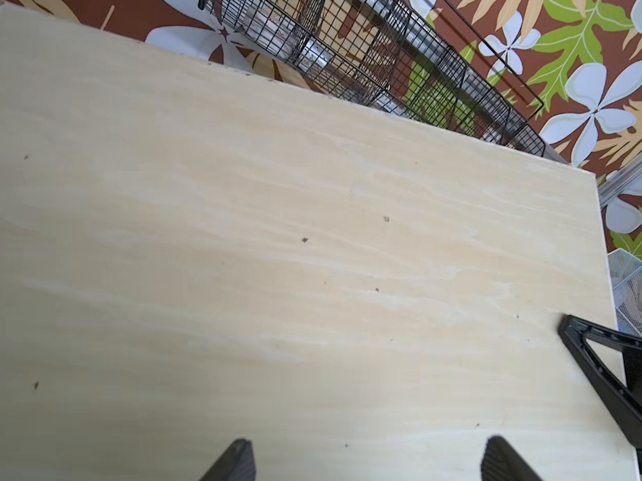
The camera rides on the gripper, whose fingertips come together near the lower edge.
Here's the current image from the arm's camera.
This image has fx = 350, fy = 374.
How far in front of the tool tip does the plywood board located at (185, 255) sit along the gripper's axis, ignoring sideways offset? 0.11 meters.
